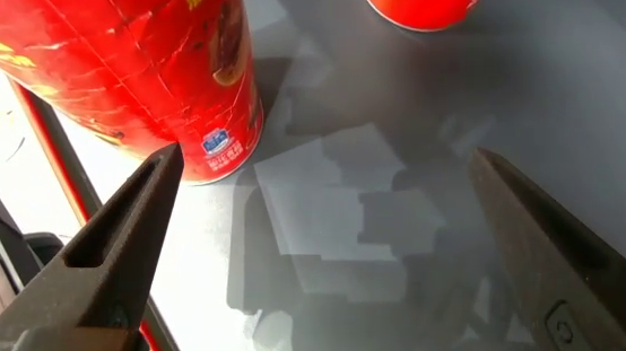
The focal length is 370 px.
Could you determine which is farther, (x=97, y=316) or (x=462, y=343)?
(x=462, y=343)

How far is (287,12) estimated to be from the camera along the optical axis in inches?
8.15

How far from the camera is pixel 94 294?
68 millimetres

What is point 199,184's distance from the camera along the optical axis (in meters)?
0.175

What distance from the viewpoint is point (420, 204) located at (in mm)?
183

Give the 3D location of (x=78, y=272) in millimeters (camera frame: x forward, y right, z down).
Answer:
(72, -46, 19)

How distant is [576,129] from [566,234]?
14.6 centimetres

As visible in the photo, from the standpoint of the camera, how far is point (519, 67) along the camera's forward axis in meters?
0.207

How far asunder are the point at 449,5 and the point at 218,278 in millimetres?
173

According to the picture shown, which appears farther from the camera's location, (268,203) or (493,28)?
(493,28)

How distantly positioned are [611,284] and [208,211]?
148 mm

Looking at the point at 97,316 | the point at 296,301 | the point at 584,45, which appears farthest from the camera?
the point at 584,45

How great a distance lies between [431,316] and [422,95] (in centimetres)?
11.1

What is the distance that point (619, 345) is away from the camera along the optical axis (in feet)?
0.217

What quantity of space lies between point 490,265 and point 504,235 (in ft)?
0.287

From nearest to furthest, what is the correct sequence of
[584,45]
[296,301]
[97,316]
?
[97,316]
[296,301]
[584,45]

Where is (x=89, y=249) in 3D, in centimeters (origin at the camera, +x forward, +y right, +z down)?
(8.0, -4.9, 1.6)

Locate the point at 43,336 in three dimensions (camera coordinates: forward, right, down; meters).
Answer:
(0.060, -0.044, 0.027)

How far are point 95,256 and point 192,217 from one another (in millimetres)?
94

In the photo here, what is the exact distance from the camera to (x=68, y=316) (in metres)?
0.064

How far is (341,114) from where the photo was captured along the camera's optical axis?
192 millimetres

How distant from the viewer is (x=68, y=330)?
2.42 inches

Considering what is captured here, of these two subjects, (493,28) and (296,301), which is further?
(493,28)
